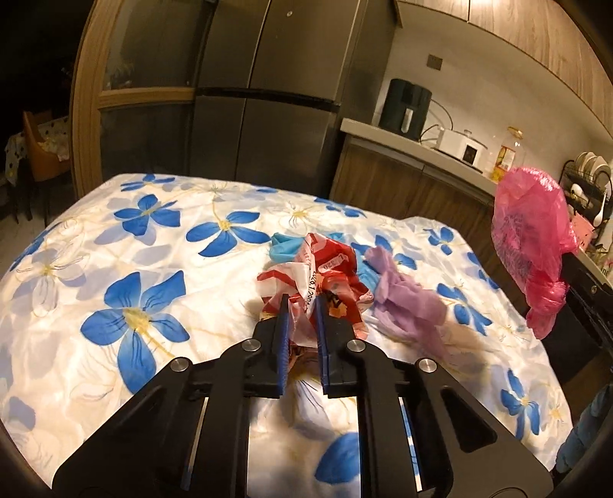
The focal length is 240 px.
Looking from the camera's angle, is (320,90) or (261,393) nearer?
(261,393)

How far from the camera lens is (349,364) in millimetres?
72

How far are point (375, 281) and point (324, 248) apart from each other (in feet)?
0.347

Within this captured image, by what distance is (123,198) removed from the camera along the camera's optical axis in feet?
0.864

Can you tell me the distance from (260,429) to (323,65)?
0.864m

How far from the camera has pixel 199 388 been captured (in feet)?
0.206

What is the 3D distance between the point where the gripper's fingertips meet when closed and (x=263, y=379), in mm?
67

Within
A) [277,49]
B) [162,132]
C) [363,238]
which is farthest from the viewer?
[162,132]

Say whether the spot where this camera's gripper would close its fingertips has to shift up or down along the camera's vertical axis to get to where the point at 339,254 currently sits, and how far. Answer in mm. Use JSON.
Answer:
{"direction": "up", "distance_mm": 29}

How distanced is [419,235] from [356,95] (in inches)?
27.09

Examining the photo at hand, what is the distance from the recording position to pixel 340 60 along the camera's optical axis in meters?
0.575

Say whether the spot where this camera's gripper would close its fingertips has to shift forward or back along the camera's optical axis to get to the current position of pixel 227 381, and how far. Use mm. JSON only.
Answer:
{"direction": "back", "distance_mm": 71}

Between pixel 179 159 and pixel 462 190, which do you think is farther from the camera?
pixel 179 159

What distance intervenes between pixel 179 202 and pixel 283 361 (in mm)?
287

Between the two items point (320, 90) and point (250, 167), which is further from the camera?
point (250, 167)

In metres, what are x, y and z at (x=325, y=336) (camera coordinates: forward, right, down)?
(0.088, 0.008, 0.037)

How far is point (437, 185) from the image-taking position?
734 mm

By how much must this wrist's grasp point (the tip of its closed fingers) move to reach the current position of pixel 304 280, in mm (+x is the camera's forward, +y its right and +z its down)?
(-7, 0, -15)

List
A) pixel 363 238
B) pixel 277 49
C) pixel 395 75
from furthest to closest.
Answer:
pixel 395 75
pixel 277 49
pixel 363 238

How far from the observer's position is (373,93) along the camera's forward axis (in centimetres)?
98.8

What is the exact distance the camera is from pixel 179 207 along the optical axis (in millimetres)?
278

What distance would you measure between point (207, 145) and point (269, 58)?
492mm

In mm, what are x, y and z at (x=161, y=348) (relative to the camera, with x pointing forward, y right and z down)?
(123, -95, 70)

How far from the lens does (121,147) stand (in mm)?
723

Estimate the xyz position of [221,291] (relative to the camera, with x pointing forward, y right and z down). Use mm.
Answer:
(183, -68, 39)

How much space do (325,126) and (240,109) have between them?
0.370 meters

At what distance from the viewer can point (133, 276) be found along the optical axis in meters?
0.162
